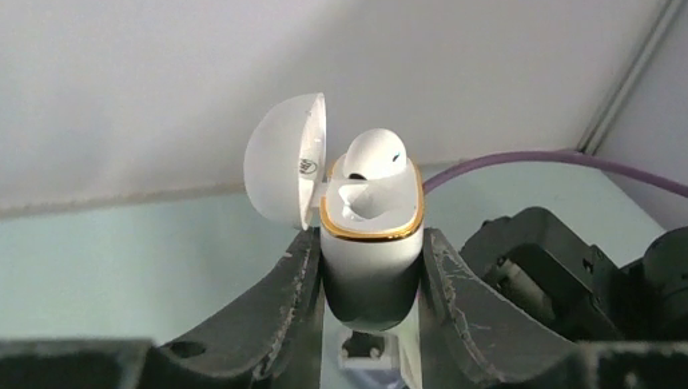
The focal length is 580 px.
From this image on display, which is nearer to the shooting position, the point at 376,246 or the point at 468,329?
the point at 468,329

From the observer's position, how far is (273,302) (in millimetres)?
99

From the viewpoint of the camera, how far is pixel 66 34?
54.0cm

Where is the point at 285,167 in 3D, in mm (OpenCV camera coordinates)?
(-12, -6, 121)

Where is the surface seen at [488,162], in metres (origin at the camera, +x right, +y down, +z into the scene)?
(0.227, -0.050, 0.887)

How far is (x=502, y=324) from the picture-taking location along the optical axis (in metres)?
0.088

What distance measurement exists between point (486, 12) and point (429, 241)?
66.6cm

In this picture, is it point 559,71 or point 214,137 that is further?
point 559,71

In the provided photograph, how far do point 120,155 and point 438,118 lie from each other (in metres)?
0.427

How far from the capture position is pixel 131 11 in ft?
1.802

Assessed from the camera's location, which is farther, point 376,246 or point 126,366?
point 376,246

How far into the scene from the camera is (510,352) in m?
0.075

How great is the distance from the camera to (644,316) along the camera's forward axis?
11.40 inches

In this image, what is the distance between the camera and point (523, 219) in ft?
0.984

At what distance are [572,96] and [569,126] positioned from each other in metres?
0.068

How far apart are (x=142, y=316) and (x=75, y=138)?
203 mm

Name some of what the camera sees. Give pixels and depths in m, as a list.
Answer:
- case [372, 290]: 0.120 m
- seated white earbud [374, 170]: 0.134 m

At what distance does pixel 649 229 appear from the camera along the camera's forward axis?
2.850 feet
